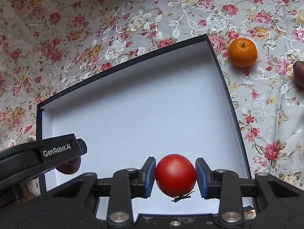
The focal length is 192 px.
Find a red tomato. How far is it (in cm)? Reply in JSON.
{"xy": [175, 175], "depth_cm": 11.5}
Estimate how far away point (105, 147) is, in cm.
27.7
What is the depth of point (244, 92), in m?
0.24
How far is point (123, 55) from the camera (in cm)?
31.3
